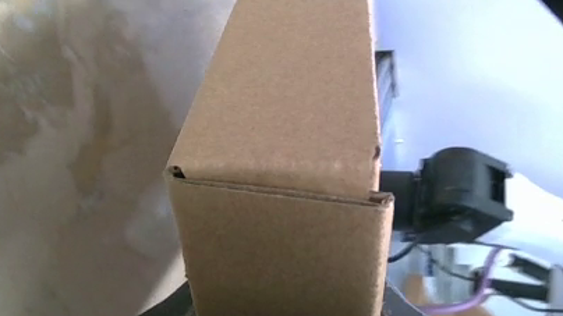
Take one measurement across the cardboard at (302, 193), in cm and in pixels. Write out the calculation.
True size ≈ 3.1 cm
Opposite edges: (173, 206), (376, 186)
Size in the image = √((376 - 173)² + (206 - 186)²) = 204 px
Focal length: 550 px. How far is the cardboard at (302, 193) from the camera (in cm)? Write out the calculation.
Distance from the camera = focal length × true size / size in the image = 550 × 3.1 / 204 = 8.4 cm
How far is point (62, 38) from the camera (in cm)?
18.7
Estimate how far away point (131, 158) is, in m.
0.23
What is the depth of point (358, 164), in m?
0.08
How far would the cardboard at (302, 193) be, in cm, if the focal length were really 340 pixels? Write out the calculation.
Distance from the camera = focal length × true size / size in the image = 340 × 3.1 / 204 = 5.2 cm
